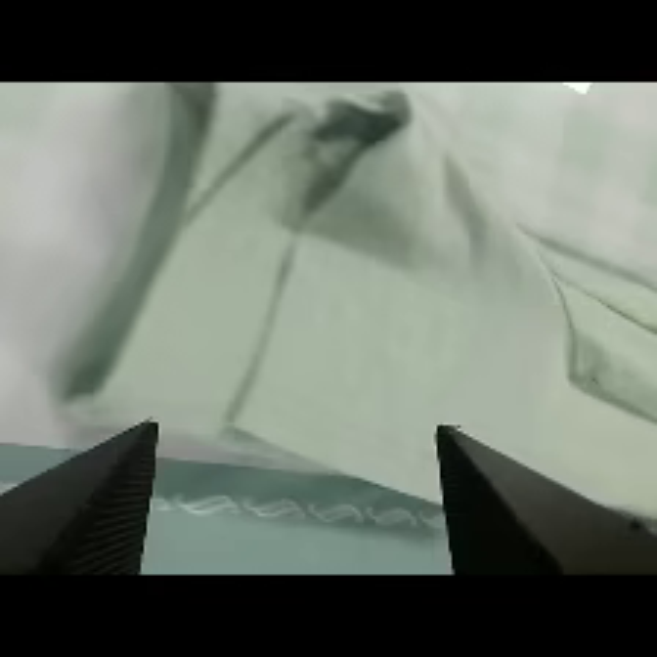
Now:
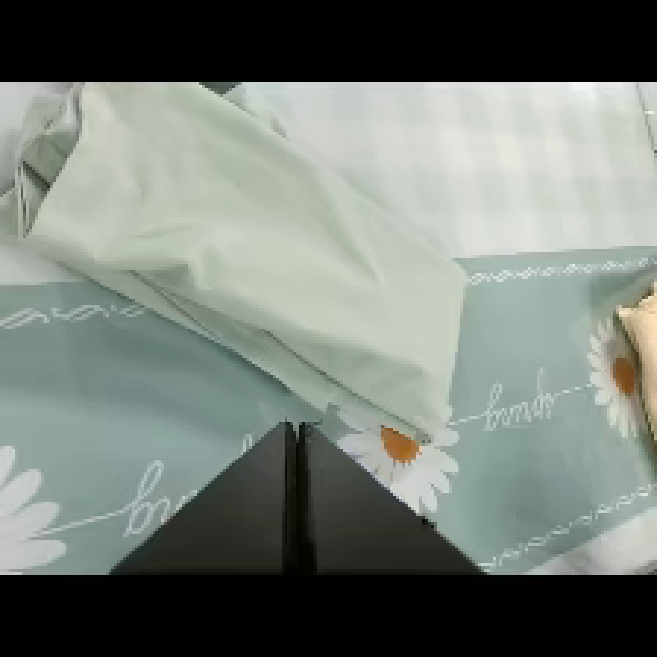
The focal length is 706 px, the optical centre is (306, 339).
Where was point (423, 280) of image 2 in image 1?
out of view
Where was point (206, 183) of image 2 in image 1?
[541, 389]
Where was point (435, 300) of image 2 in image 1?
out of view
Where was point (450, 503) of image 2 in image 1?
out of view
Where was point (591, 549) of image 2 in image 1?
out of view
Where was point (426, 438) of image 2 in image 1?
out of view
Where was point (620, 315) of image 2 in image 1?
out of view
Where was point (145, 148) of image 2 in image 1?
[498, 340]
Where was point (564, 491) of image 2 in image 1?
out of view
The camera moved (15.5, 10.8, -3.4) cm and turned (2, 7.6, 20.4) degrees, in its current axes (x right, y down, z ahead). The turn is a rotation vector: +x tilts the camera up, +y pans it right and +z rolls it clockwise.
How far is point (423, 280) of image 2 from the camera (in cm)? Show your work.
Same point in image 1: out of view, so can't triangulate
Estimated depth ≈ 56.7 cm
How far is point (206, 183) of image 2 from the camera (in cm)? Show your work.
Same point in image 1: (541, 389)
Lens distortion: small
Without the rotation = (541, 389) rotated by (-2, -7.6, -20.4) degrees = (450, 345)
Parallax in x = 450 - 206 = 244 px
Pixels from centre = 450 - 306 = 144 px
Depth = (focal length · move right - pixels from centre · move ahead) / parallax = (706 · 15.5 - 144 · (-3.4)) / 244 = (10943 - (-489.6)) / 244 = 11432.6 / 244 = 46.9 cm
